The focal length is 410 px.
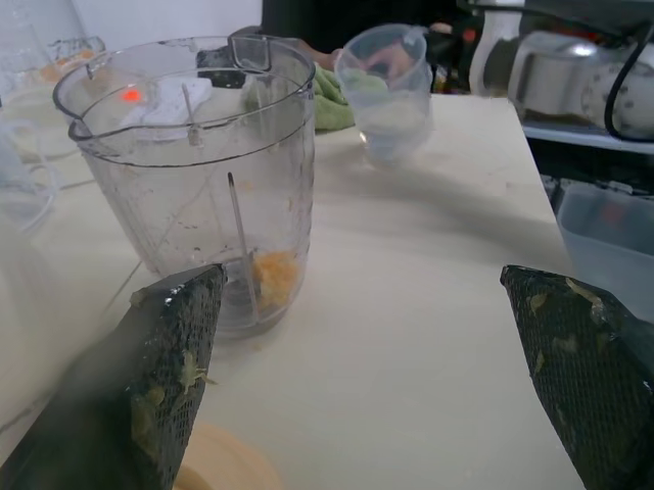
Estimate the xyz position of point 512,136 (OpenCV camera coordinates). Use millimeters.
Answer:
(248, -147, 530)

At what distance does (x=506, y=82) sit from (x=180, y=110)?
271mm

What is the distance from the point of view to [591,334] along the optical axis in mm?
68

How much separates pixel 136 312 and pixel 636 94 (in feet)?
1.18

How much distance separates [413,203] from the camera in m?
0.42

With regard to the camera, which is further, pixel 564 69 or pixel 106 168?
pixel 564 69

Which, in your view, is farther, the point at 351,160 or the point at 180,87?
the point at 351,160

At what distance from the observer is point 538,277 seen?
0.09 meters

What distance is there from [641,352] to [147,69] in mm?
270

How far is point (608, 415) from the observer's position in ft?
0.21

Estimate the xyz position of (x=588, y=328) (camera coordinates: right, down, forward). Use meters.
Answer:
(0.046, 0.014, 0.069)

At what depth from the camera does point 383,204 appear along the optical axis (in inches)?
16.38

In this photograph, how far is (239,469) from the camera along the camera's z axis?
211 millimetres

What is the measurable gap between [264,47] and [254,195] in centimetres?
10.7

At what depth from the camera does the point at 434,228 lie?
1.265 feet

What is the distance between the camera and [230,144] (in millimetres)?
176

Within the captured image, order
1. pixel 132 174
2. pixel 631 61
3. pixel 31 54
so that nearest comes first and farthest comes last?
pixel 132 174 → pixel 631 61 → pixel 31 54

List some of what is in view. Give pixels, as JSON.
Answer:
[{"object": "small clear cup", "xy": [393, 88]}]
